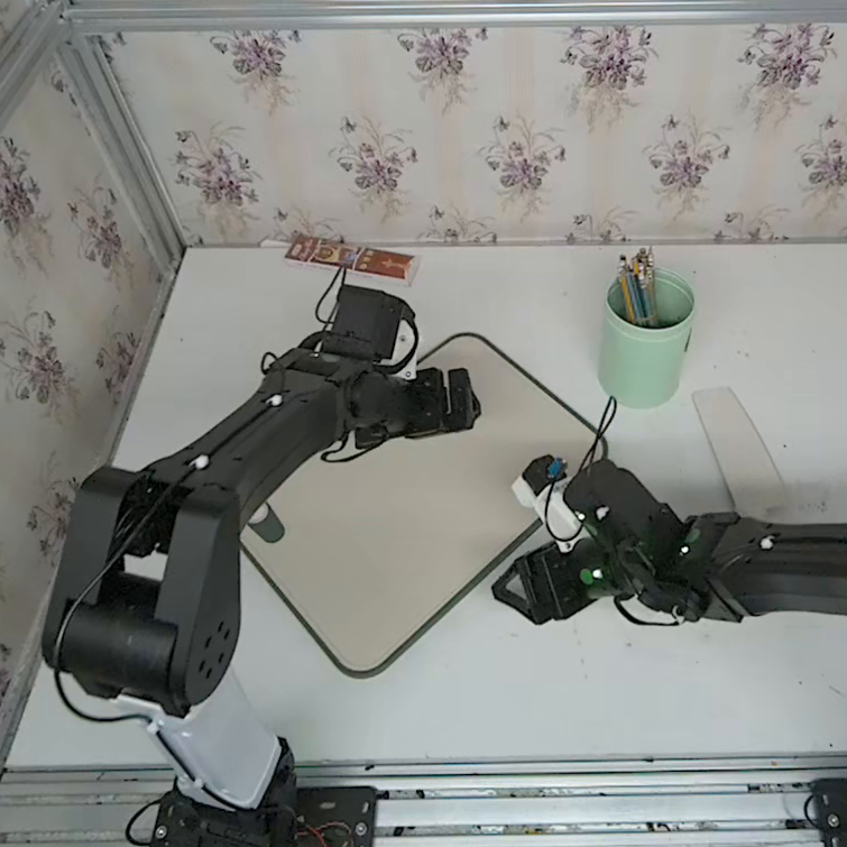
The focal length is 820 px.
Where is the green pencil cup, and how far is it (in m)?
(641, 365), 1.016 m
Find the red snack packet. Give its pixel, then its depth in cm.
(304, 250), 120.5 cm
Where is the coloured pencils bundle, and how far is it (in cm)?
(636, 277), 95.4 cm
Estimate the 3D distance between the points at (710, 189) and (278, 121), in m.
0.62
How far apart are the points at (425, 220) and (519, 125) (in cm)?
21.4
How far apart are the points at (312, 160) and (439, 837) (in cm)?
84.7
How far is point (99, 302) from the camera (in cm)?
109.1
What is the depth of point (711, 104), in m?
1.11
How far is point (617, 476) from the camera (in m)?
0.70
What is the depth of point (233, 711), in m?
0.58
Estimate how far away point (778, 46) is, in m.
1.05
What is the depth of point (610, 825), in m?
0.77
